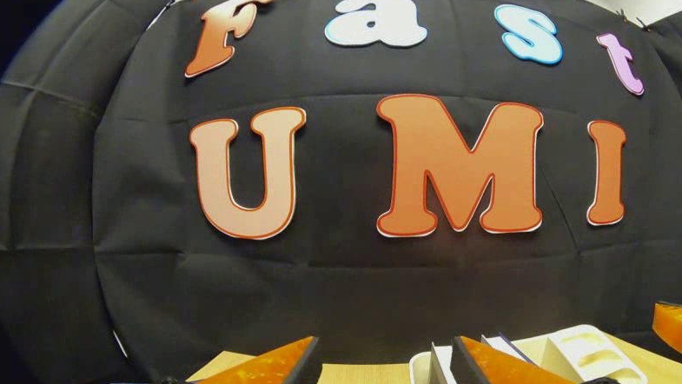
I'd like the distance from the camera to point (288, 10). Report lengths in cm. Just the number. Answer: 62
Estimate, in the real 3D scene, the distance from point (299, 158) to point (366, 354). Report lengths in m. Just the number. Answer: 0.59
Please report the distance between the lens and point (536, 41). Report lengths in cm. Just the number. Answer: 51
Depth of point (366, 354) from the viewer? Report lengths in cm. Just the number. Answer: 62
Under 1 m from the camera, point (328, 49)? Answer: yes
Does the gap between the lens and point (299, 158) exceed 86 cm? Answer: no
